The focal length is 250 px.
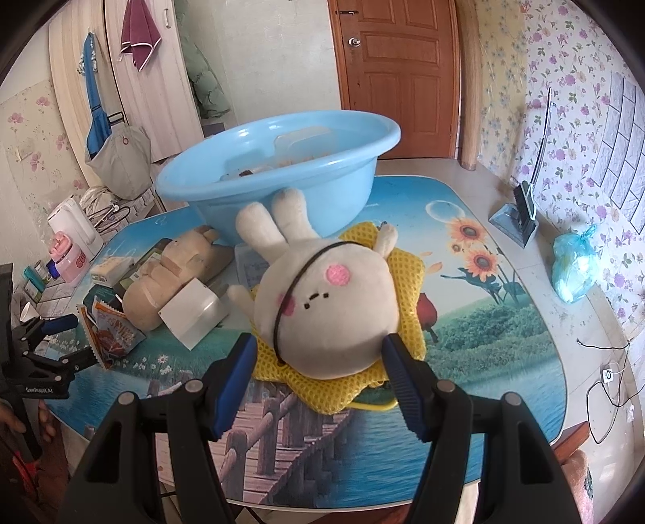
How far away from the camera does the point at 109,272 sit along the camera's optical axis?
212 mm

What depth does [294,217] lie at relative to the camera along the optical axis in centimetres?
14.5

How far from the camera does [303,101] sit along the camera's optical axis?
1.318m

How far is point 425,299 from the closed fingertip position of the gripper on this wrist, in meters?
0.094

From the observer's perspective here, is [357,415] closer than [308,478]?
No

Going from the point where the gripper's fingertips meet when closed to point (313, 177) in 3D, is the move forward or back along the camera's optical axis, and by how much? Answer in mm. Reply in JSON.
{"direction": "forward", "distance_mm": 28}

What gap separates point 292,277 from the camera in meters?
0.116

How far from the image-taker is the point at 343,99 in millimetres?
1321

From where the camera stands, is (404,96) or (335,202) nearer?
(335,202)

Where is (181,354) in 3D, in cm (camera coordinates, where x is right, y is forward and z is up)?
(-10.8, 16.5, -6.5)

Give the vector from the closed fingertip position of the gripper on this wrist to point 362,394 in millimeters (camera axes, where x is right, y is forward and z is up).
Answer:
(25, 4, -36)

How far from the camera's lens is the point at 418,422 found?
0.064 m

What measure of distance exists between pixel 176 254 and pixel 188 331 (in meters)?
0.066

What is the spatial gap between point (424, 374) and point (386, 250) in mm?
69

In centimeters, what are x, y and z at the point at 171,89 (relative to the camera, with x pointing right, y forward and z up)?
(-55.0, 60.7, 67.9)

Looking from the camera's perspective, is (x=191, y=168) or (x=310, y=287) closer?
(x=310, y=287)

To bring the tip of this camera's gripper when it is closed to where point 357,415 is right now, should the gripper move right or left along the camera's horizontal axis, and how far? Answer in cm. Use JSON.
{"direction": "right", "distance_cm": 2.1}

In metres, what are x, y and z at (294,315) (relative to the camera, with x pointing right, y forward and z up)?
(-0.011, 0.111, -0.020)

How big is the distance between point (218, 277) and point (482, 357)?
227mm

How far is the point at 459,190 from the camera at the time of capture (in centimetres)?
130.9

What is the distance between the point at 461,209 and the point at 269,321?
26.2 cm

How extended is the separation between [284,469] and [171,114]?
1074 millimetres

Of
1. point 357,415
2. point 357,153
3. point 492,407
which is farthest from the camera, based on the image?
point 357,153

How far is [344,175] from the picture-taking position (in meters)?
0.176

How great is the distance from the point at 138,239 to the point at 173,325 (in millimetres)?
257

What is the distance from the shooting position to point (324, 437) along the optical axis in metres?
0.118

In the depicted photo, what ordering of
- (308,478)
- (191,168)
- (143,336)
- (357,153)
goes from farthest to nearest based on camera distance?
(191,168), (143,336), (357,153), (308,478)
